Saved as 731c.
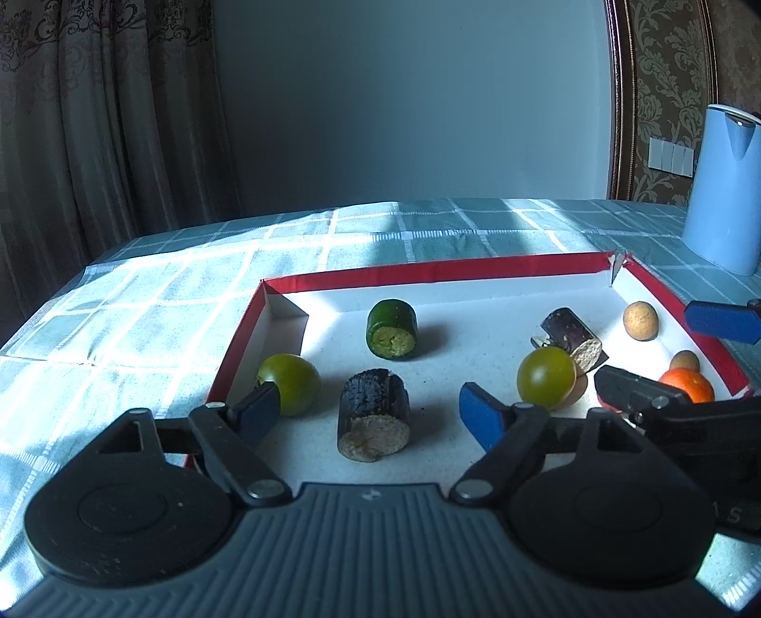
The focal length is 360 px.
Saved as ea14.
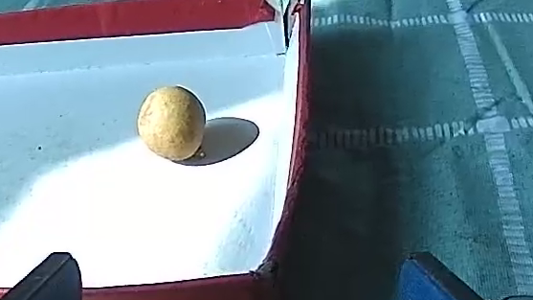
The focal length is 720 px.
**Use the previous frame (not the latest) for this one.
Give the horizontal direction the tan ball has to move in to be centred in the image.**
left

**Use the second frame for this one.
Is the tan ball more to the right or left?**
left

